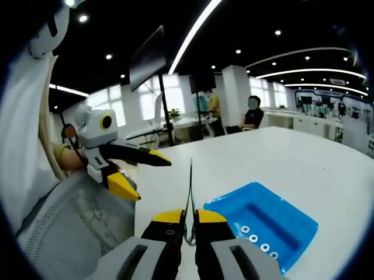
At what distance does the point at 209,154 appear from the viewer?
0.542m

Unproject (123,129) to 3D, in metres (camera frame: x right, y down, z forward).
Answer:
(-2.284, -0.695, 3.862)

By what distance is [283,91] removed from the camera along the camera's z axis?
4709 mm

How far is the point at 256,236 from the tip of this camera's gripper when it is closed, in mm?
141

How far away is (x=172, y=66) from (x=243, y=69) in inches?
96.38

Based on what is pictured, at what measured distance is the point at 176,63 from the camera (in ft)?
9.686

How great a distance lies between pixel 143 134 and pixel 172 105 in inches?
143.95

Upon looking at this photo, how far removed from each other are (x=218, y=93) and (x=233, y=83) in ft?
3.212

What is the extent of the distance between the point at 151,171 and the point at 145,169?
3.5 cm

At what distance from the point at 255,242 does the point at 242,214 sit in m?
0.070

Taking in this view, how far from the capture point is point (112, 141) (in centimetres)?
21.1

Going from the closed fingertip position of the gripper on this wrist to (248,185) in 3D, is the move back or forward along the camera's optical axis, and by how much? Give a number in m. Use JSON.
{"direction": "forward", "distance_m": 0.090}

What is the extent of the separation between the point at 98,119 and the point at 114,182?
11.5 centimetres

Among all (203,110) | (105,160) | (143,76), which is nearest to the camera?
(105,160)

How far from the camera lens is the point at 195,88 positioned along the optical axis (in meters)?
1.772

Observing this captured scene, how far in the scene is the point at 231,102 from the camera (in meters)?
3.932

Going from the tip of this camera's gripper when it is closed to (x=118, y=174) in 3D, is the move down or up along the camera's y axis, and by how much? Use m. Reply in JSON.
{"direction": "up", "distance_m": 0.029}

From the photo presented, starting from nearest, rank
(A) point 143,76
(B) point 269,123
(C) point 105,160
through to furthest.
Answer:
(C) point 105,160
(A) point 143,76
(B) point 269,123

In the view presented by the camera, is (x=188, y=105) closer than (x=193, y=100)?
No

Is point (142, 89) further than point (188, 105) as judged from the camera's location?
No

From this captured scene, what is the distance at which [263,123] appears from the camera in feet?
8.569

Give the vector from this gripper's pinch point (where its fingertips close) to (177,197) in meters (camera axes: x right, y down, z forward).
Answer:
(-0.032, 0.061, 0.168)

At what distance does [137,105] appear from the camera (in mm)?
3797

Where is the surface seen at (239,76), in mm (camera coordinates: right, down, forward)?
(1731, -2465, 3366)

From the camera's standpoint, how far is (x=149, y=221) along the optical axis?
0.721 ft

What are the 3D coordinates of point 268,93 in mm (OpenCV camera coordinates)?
(3957, -2785, 4635)
